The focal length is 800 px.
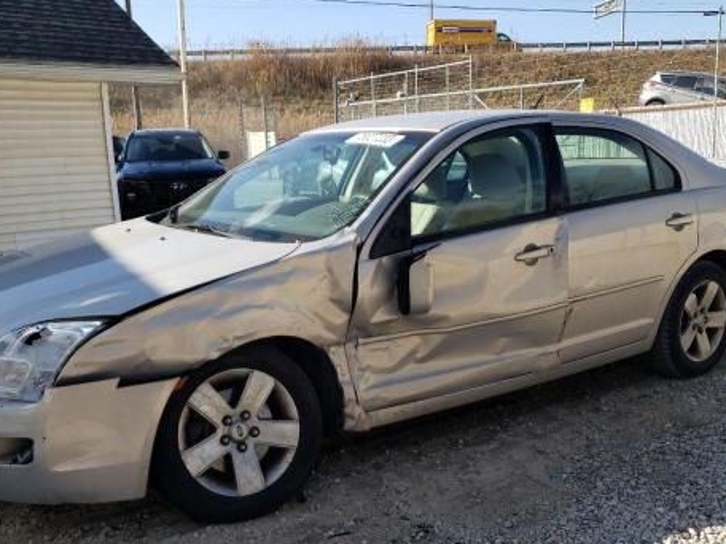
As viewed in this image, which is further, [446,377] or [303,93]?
[303,93]

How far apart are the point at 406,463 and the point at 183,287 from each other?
1.44m

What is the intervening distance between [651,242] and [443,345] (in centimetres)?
158

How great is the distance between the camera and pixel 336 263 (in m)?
3.46

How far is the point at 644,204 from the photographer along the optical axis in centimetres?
460

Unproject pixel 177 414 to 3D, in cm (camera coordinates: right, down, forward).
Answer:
(-73, 56, 309)

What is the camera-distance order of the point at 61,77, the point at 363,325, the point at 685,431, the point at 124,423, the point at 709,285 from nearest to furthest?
the point at 124,423, the point at 363,325, the point at 685,431, the point at 709,285, the point at 61,77

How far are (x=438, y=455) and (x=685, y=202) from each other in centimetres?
219

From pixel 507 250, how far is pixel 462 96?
16.7m

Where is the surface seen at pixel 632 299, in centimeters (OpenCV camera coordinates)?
(151, 16, 453)

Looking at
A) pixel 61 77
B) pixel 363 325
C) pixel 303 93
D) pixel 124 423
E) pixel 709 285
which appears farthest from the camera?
pixel 303 93

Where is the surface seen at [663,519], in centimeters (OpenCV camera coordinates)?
(124, 102, 328)

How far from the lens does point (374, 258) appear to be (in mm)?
3552

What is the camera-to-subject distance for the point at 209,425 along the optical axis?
3215mm

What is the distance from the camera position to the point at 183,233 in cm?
399

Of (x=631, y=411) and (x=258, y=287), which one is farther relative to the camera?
(x=631, y=411)

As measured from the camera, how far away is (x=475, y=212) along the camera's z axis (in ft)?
13.0

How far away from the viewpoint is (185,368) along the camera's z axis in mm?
3066

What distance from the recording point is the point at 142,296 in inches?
122

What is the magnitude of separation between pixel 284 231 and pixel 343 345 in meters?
0.63

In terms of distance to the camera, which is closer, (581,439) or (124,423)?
(124,423)

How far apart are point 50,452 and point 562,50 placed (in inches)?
1928

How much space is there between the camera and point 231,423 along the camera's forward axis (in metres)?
3.22
